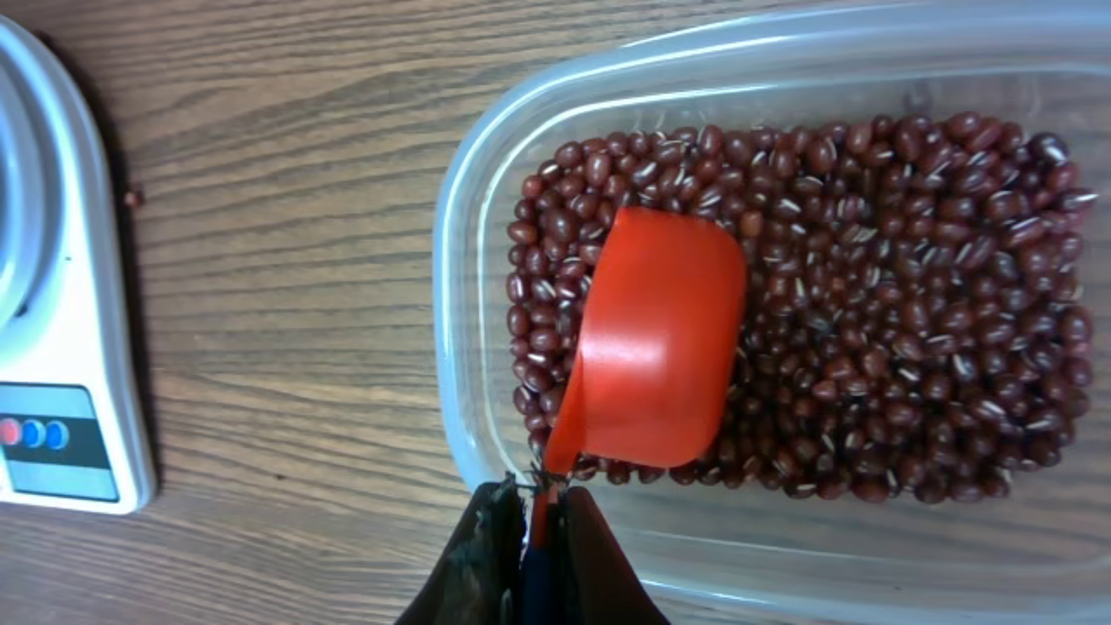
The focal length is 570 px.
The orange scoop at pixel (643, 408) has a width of 3.6 centimeters.
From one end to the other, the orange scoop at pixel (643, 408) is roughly 6.1 centimeters.
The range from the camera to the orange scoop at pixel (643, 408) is 12.4 centimeters.
